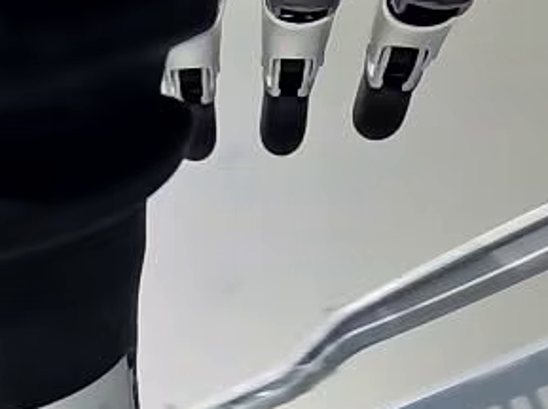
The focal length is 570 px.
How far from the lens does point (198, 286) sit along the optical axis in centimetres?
62.5

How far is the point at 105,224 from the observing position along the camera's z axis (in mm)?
64

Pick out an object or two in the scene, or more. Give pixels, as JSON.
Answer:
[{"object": "metal handle", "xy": [524, 237]}]

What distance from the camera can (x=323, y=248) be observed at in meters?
0.658

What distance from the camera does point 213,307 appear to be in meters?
0.626

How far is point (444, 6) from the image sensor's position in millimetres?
166

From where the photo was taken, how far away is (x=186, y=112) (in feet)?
0.228

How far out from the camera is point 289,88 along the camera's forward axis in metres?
0.202

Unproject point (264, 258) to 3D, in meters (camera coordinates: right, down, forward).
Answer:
(-0.011, 0.061, 0.644)

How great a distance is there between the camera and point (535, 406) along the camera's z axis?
31.8 centimetres

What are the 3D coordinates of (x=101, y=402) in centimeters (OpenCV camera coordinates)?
(-3.6, 4.1, 11.2)
